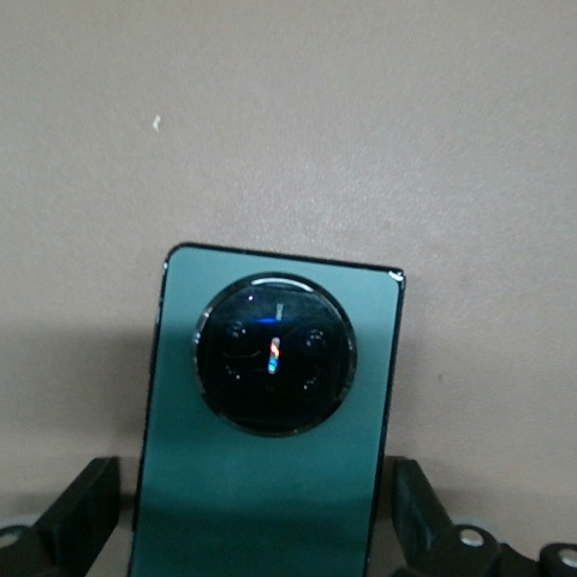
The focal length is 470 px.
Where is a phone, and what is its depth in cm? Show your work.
Location: (274, 349)
Endpoints: (148, 408), (384, 437)
Size in the image = sqrt((384 - 148)^2 + (437 - 408)^2) = 238 px
True size ≈ 6.9 cm
Distance = focal length * true size / size in the image = 470 * 6.9 / 238 = 13.6 cm
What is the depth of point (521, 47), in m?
0.145
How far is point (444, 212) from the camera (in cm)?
14.6
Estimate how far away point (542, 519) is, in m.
0.147
